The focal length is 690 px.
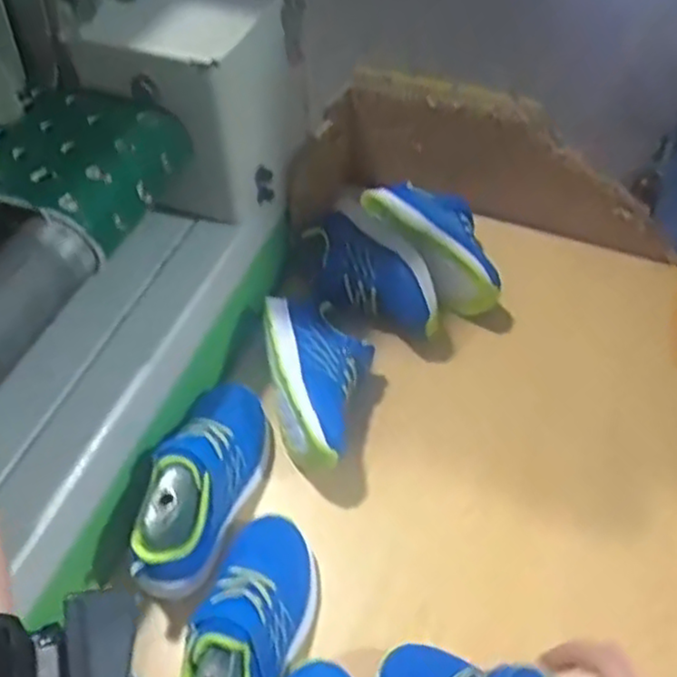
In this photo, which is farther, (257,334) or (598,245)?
(598,245)

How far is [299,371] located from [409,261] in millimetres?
164

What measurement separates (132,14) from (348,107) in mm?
304

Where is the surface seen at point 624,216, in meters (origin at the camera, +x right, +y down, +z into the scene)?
(0.320, -0.137, 0.774)

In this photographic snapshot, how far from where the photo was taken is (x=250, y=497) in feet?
1.974

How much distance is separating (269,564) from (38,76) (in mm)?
442

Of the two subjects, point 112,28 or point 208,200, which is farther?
point 208,200

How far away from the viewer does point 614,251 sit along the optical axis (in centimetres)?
78.2

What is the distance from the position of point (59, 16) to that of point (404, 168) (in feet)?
1.408

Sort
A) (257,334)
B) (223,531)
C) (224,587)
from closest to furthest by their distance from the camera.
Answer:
1. (224,587)
2. (223,531)
3. (257,334)

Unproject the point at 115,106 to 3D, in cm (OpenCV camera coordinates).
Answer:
(-18.1, -18.9, 56.4)

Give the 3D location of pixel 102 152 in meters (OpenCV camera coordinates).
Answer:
(-0.181, -0.142, 0.529)

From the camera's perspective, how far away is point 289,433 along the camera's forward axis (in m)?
0.633

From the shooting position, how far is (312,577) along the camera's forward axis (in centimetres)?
56.1

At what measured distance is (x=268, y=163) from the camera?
2.114 feet

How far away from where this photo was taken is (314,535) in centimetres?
63.1

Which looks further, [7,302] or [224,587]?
[224,587]

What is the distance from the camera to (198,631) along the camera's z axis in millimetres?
475

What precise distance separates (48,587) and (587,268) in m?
0.598

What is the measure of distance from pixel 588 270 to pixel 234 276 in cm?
37.9

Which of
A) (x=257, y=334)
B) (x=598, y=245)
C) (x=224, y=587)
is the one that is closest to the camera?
(x=224, y=587)

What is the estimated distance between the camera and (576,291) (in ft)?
2.404

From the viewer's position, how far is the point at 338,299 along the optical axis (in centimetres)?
71.9
